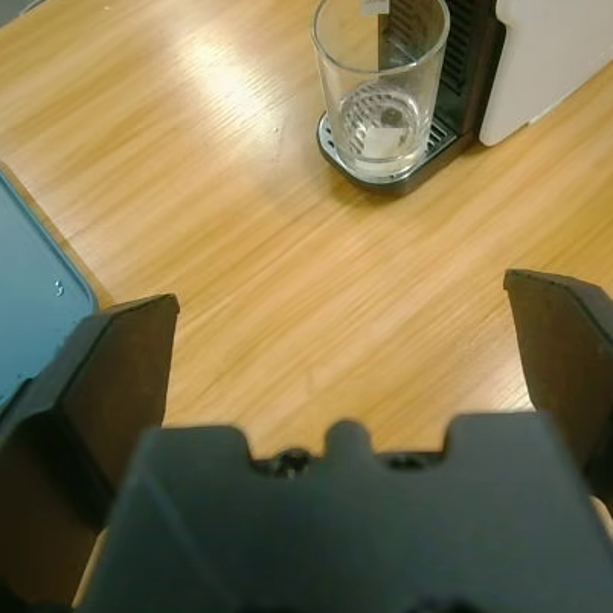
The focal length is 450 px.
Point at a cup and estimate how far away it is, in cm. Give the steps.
Location: (381, 25)
Opposite edges: (319, 65), (436, 87)
Span in the image = √((436 − 319)² + (87 − 65)²) = 119 px
True span ≈ 6.6 cm
Distance from the camera = focal length × true span / span in the image = 450 × 6.6 / 119 = 25.0 cm
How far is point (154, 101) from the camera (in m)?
0.373
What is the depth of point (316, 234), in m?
0.320
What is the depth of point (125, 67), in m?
0.388
